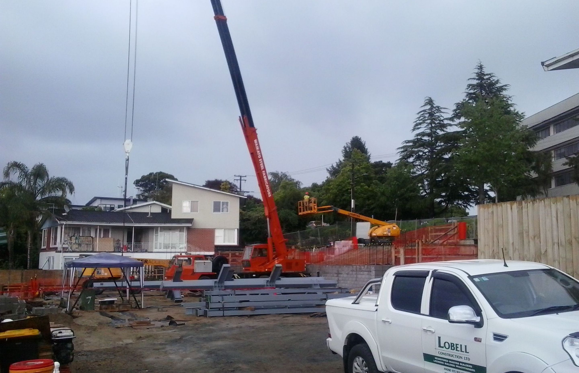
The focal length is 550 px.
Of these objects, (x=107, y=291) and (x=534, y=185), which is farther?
(x=534, y=185)

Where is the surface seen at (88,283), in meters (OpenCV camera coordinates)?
(-7.86, 3.80, 21.55)

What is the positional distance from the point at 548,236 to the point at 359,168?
51.7 m

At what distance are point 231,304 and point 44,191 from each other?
103 feet

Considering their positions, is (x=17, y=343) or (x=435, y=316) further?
(x=17, y=343)

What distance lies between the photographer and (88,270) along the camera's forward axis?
33.9 metres

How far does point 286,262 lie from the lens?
28.0m

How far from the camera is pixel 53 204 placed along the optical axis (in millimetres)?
44938

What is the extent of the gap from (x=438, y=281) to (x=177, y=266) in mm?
24479

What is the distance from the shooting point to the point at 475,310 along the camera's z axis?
18.1 feet

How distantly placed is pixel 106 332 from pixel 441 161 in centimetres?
4078

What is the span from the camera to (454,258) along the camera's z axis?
67.2 ft

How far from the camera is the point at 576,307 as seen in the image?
5.59 m

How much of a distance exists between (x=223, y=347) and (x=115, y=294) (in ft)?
64.0

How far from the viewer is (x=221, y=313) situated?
18.7 metres

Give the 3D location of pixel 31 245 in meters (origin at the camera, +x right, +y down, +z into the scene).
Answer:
(-22.28, 5.07, 47.47)

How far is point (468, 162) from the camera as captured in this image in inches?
1519

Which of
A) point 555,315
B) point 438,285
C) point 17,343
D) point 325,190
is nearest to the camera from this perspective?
point 555,315

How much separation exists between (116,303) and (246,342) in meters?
10.9

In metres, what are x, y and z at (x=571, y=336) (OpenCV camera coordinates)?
(2.36, 1.25, 4.60)

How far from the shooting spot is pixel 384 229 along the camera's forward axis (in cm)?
3200

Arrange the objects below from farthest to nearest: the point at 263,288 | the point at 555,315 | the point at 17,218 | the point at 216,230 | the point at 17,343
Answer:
the point at 216,230 > the point at 17,218 > the point at 263,288 > the point at 17,343 > the point at 555,315

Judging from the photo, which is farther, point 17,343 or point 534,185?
point 534,185
